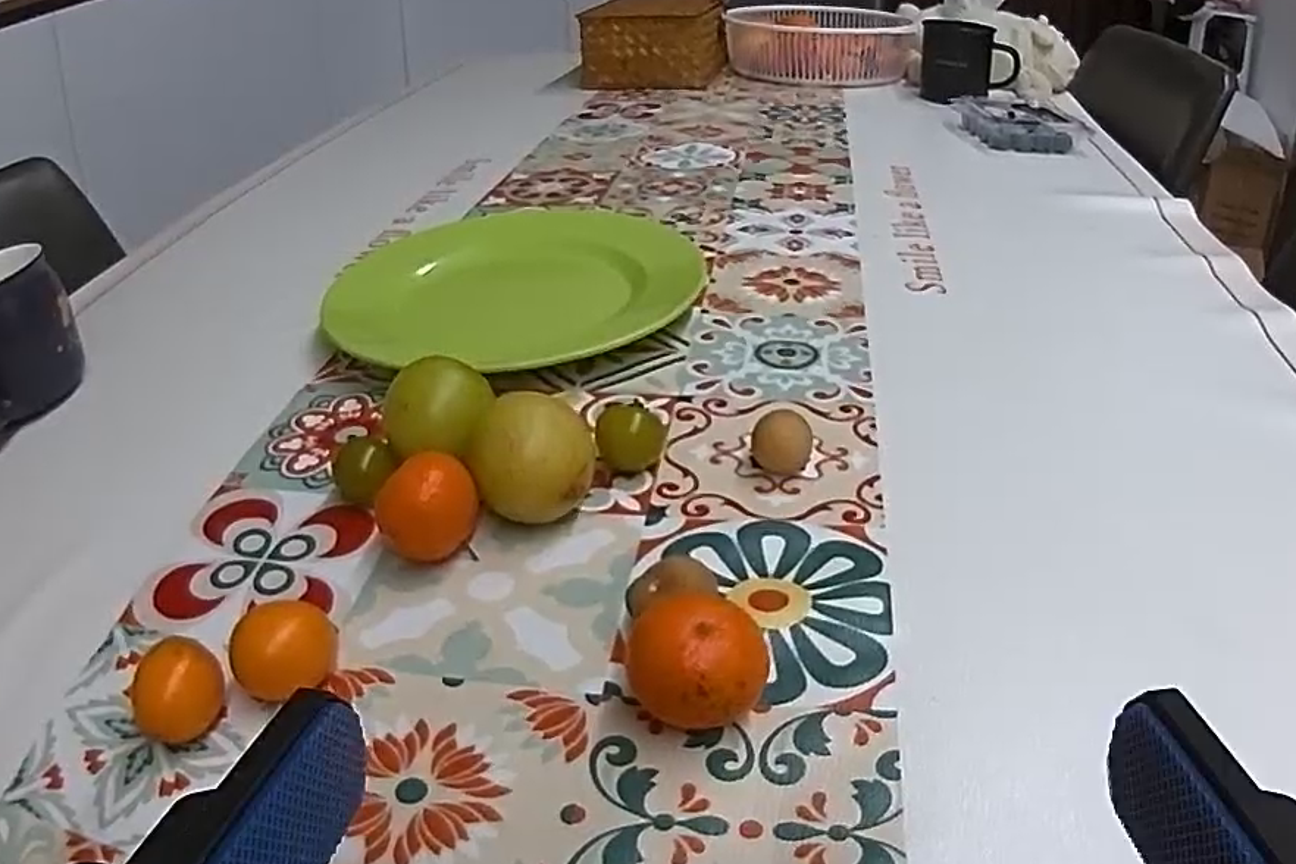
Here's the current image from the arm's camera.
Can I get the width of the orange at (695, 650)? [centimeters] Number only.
4
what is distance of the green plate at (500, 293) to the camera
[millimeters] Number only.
517
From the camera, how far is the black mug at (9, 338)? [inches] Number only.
15
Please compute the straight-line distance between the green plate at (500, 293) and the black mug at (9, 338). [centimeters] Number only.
30
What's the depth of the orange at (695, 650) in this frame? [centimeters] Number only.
25
